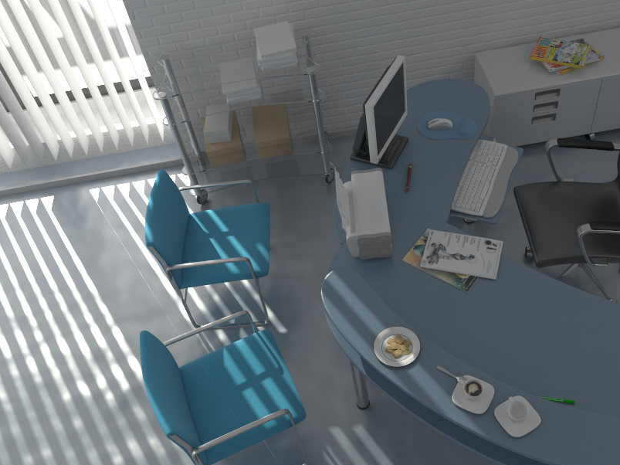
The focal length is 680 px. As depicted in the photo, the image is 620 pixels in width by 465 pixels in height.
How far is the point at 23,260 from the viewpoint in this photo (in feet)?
13.6

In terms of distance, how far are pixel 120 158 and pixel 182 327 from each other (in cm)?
153

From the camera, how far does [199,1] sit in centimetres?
370

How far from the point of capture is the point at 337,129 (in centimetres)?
447

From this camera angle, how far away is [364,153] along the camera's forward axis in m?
3.20

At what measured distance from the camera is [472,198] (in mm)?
3015

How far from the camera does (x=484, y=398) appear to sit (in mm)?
2182

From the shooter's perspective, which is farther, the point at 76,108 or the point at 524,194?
the point at 76,108

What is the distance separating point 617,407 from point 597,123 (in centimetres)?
229

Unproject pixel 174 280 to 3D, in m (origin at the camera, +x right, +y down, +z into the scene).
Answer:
(-0.65, 0.23, 3.31)

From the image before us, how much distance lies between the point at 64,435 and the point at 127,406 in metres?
0.31

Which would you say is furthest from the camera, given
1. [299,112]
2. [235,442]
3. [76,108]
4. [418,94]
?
[76,108]

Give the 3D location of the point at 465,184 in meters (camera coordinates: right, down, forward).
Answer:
(0.70, -0.22, 3.07)

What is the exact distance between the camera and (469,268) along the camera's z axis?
270cm

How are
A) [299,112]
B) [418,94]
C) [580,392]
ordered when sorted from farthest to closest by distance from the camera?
1. [299,112]
2. [418,94]
3. [580,392]

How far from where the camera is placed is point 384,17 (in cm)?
389

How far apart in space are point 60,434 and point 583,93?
10.9 ft

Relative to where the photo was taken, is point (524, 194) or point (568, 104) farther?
point (568, 104)

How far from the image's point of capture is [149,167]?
14.7ft

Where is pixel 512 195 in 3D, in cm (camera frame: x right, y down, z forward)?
(117, -22, 394)

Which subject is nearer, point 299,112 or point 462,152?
point 462,152

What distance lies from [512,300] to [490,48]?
82.5 inches

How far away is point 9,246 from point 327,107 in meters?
2.14
